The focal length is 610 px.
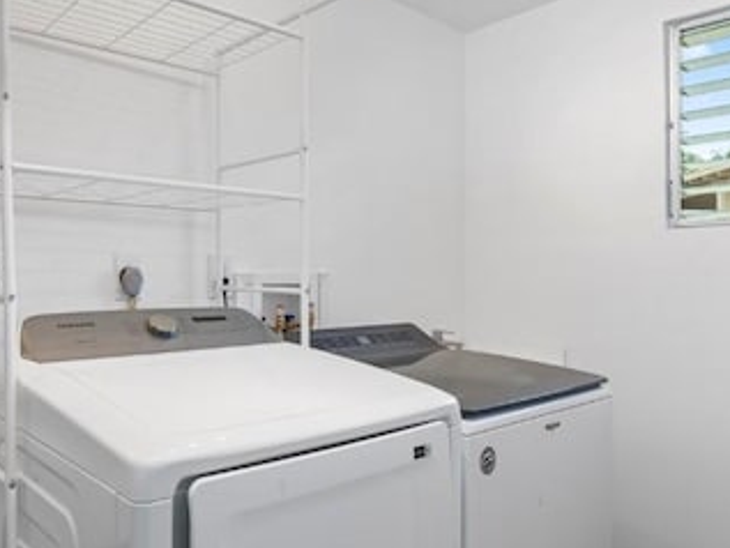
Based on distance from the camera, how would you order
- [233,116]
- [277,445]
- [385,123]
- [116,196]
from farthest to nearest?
[385,123]
[233,116]
[116,196]
[277,445]

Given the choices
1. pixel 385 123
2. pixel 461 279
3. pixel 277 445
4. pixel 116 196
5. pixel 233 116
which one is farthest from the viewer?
pixel 461 279

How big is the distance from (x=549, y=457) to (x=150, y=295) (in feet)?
3.59

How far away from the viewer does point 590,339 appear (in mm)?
2616

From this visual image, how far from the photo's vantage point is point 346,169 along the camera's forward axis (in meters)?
2.32

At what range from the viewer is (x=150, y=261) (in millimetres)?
1658

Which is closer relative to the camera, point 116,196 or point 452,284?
point 116,196

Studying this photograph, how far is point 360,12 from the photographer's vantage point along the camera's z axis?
7.75ft

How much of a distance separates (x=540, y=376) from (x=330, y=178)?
1027 millimetres

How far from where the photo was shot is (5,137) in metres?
0.95

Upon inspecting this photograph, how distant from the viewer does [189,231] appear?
1.76 metres

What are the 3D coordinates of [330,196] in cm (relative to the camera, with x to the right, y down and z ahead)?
(-15, -28, 226)

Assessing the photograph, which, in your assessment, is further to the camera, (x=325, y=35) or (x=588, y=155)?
(x=588, y=155)

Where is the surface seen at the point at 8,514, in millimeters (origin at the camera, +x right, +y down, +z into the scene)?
(-630, 426, 970)

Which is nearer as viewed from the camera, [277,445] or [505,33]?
[277,445]

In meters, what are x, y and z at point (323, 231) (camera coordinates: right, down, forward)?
(-0.17, -0.15, 2.22)

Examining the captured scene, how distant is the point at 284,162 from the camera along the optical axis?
2.08 metres

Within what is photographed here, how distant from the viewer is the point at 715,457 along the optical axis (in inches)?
92.9

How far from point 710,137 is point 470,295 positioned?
1057mm

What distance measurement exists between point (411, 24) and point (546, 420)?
1780 mm

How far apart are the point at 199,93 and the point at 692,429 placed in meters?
2.04

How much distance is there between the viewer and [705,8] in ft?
7.76

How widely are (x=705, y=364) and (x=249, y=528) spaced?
1.97 meters
